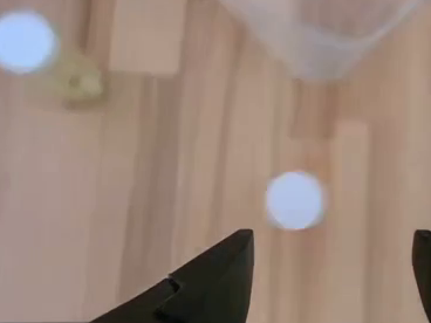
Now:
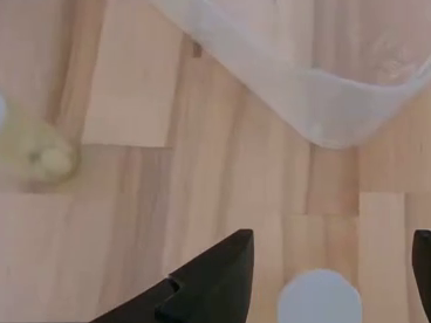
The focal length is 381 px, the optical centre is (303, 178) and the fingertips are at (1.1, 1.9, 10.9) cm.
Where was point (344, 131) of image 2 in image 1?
[323, 71]
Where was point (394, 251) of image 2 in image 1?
[359, 171]
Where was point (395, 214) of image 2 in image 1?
[363, 140]
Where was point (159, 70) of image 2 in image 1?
[170, 9]
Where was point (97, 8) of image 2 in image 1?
out of view
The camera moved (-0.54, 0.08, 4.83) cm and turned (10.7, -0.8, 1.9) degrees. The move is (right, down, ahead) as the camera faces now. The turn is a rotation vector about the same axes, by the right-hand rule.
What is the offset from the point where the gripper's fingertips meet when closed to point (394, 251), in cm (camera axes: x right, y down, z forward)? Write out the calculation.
In image 1: (359, 171)
Lens distortion: small
With the camera's turn undone = (359, 171) rotated by (-10.7, 0.8, -1.9) degrees = (366, 241)
Shift in x = 366 − 394 = -28 px
Pixels from centre = 366 − 303 = 63 px
Depth = (focal length × move right − pixels from centre × move ahead) ÷ shift = (381 × (-0.54) − 63 × 4.83) ÷ (-28) = (-205.74 − 304.29) ÷ (-28) = -510.03 ÷ (-28) = 18.2 cm
Right of the camera = (x − centre x) × depth ÷ focal length = (394 − 303) × 18.2 ÷ 381 = 4.3 cm
Down from the camera = (y − centre y) × depth ÷ focal length = (251 − 178) × 18.2 ÷ 381 = 3.5 cm
From the fingertips = (right, down, depth) − fingertips = (4.3, 3.5, 18.2) − (1.1, 1.9, 10.9) = (3.2, 1.6, 7.3) cm
Between the fingers? no
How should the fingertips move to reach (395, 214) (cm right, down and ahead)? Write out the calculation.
In image 1: (363, 140)
Lens distortion: small
With the camera's turn undone = (363, 140) rotated by (-10.7, 0.8, -1.9) degrees = (368, 209)
Shift in x = 368 − 395 = -27 px
Pixels from centre = 368 − 303 = 65 px
Depth = (focal length × move right − pixels from centre × move ahead) ÷ shift = (381 × (-0.54) − 65 × 4.83) ÷ (-27) = (-205.74 − 313.95) ÷ (-27) = -519.69 ÷ (-27) = 19.2 cm
Right of the camera = (x − centre x) × depth ÷ focal length = (395 − 303) × 19.2 ÷ 381 = 4.6 cm
Down from the camera = (y − centre y) × depth ÷ focal length = (214 − 178) × 19.2 ÷ 381 = 1.8 cm
From the fingertips = (right, down, depth) − fingertips = (4.6, 1.8, 19.2) − (1.1, 1.9, 10.9) = (3.5, -0.1, 8.3) cm
Between the fingers? no
